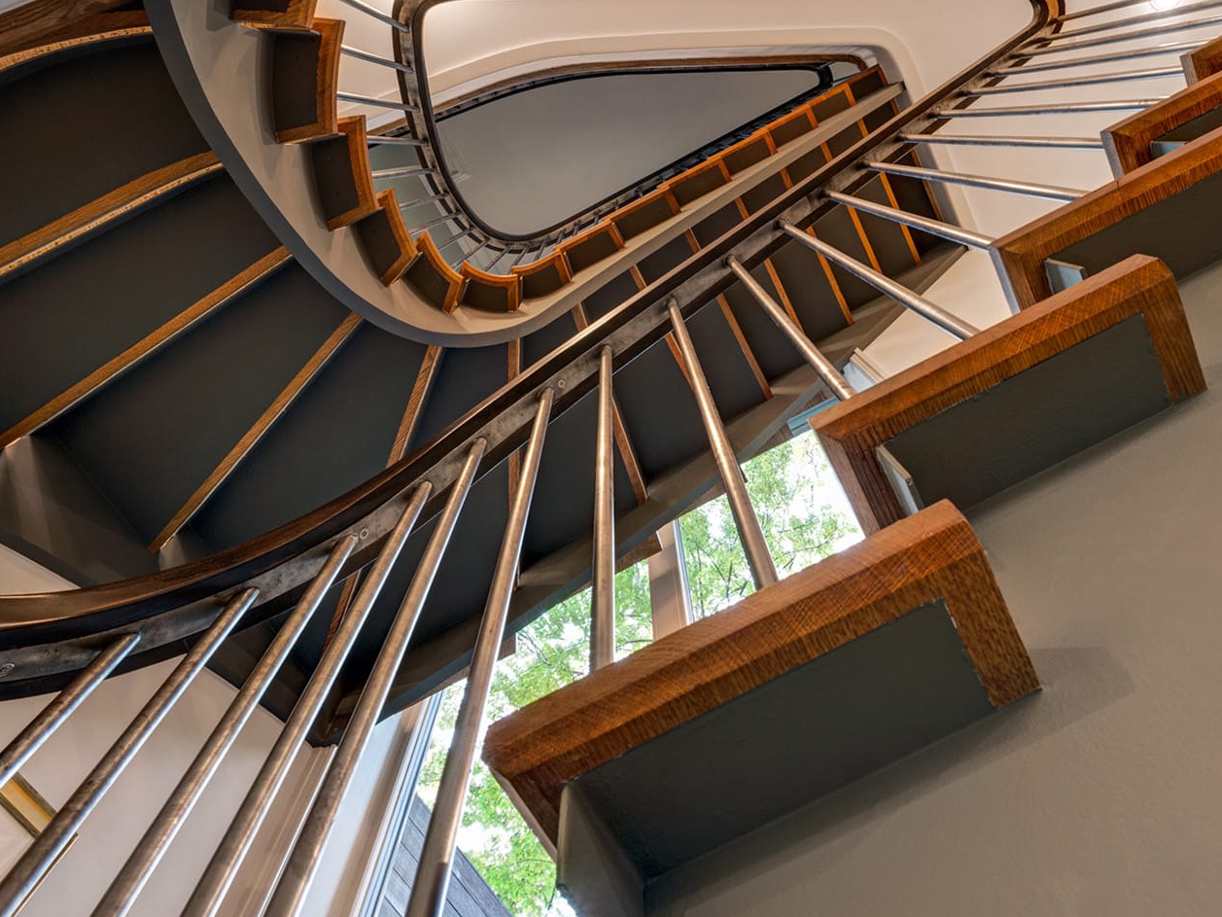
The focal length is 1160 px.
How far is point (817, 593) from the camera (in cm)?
145.9
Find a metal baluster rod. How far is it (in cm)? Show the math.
Location: (604, 526)
Opposite edges: (604, 347), (604, 664)
Span in the image = 664 - 347 = 317 px
Physical span ≈ 55.0 cm
Distance from the camera = focal length · physical span / span in the image = 1160 · 55.0 / 317 = 201.3 cm
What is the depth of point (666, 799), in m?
1.485
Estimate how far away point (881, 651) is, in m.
1.474
